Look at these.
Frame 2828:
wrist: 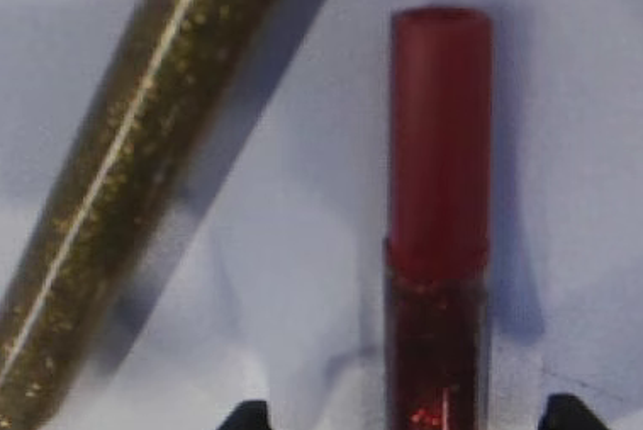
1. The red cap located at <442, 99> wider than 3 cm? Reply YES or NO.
NO
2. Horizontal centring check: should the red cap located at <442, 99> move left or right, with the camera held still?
Left
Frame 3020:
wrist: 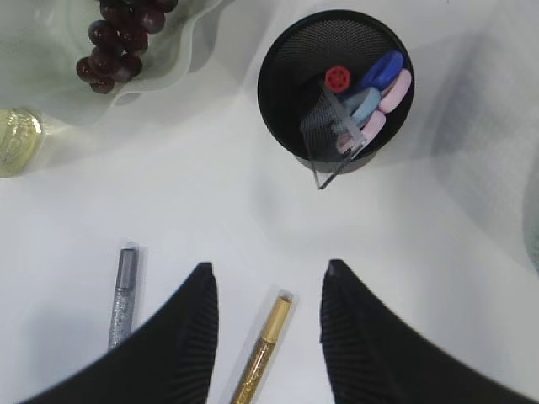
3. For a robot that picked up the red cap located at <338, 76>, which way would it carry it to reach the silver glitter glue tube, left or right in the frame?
Left
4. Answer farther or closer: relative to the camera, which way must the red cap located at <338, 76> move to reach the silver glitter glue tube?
Farther
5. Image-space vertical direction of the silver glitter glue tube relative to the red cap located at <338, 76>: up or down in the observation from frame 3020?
Down
